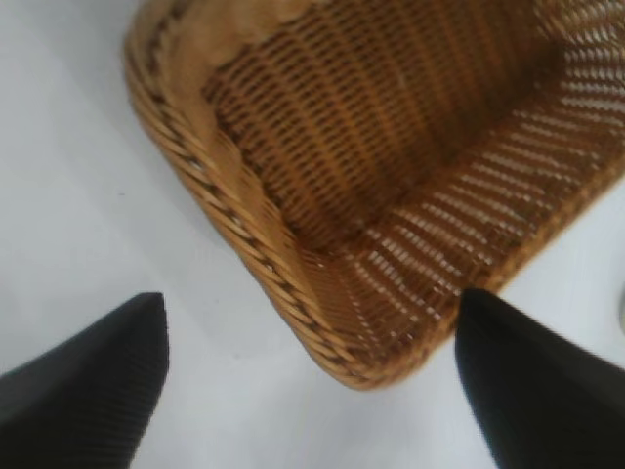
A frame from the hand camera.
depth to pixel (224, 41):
247 mm
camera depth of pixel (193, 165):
184 mm
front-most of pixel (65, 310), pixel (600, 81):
Pixel (65, 310)
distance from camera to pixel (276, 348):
314 mm
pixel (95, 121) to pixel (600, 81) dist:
298 mm
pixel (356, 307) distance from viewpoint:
268 mm
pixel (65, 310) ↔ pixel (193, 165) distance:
131 mm
